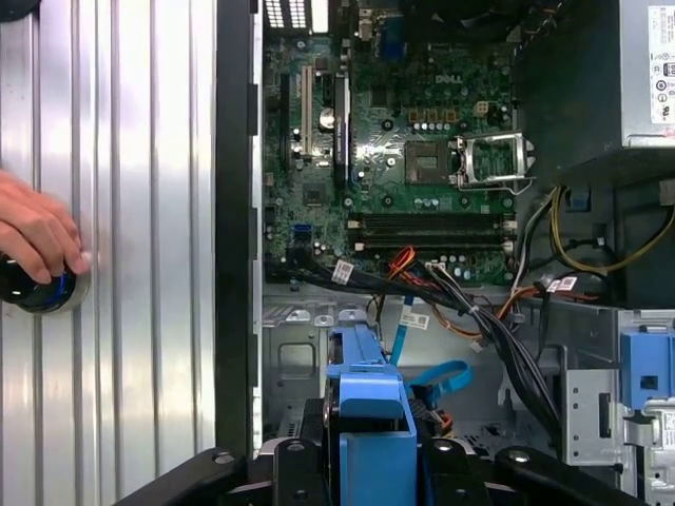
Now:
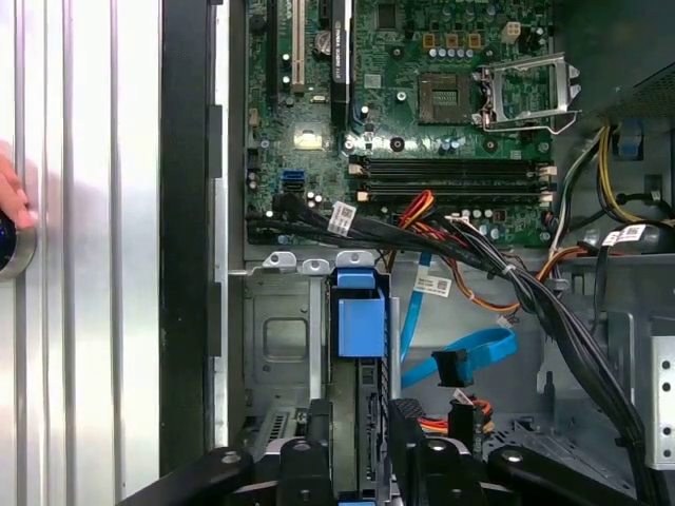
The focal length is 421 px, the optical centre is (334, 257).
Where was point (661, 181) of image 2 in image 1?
[606, 229]
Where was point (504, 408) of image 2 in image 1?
[473, 418]
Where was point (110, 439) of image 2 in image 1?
[151, 442]
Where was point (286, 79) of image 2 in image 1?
[296, 149]
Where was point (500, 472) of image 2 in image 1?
on the gripper
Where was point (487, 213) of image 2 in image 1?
[461, 258]
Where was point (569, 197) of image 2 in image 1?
[528, 244]
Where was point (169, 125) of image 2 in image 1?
[221, 225]
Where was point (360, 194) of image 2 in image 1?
[357, 245]
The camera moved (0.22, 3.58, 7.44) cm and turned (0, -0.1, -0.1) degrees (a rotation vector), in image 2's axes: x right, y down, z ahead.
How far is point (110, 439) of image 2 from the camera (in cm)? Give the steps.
Match in image 1: (151, 442)
Lens distortion: small
Without the rotation = (151, 442) rotated by (0, 0.1, 0.1) degrees = (152, 442)
Shift in x = 152 - 110 = 42 px
Pixels from centre = 152 - 334 = -182 px
Depth = (focal length * move right - pixels from centre * move ahead) / shift = (421 * 0.22 - (-182) * 7.44) / 42 = (92.62 - (-1354.08)) / 42 = 1446.7 / 42 = 34.4 cm
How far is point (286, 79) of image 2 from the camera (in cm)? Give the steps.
Match in image 1: (296, 149)
Lens distortion: small
Without the rotation = (296, 149) rotated by (0, 0.1, 0.1) degrees = (297, 149)
Shift in y = 149 - 79 = 70 px
Pixels from centre = 149 - 257 = -108 px
Depth = (focal length * move down - pixels from centre * move ahead) / shift = (421 * 3.58 - (-108) * 7.44) / 70 = (1507.18 - (-803.52)) / 70 = 2310.7 / 70 = 33.0 cm
